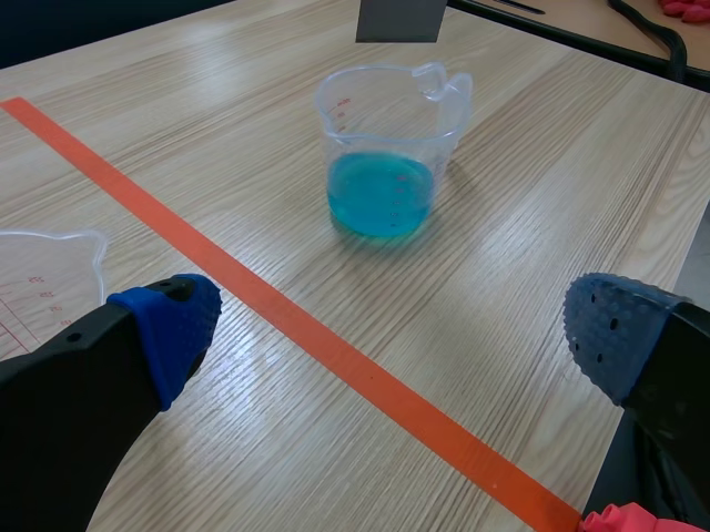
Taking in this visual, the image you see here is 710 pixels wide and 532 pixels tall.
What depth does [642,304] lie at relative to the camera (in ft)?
0.289

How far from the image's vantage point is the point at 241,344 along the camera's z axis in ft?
0.806

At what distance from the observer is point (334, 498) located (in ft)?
0.645

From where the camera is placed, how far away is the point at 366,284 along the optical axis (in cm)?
28.0

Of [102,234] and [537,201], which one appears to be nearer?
[102,234]

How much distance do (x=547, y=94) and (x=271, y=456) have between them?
455mm

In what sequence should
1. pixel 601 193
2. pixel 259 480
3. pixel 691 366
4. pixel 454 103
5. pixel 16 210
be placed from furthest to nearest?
pixel 601 193, pixel 16 210, pixel 454 103, pixel 259 480, pixel 691 366

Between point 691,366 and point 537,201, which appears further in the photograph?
point 537,201

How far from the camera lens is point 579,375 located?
0.246m

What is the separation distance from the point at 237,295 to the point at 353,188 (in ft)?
0.320

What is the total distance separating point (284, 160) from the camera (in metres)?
0.361

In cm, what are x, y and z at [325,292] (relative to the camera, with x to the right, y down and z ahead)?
(-2.1, 1.1, 27.4)

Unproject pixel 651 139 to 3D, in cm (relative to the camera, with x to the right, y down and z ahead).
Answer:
(28.6, -13.3, 42.1)

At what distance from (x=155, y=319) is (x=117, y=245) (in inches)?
9.33

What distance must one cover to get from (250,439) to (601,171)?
36.0cm

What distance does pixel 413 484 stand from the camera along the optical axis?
0.203m

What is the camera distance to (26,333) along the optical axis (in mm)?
241

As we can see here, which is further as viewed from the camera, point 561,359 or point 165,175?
point 165,175

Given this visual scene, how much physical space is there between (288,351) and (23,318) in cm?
15.4

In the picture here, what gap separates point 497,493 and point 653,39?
2.155 feet

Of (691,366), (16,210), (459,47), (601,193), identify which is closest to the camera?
(691,366)

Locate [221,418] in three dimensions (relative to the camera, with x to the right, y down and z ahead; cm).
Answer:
(-6.9, 7.2, 21.7)

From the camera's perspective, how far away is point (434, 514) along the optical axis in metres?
0.195
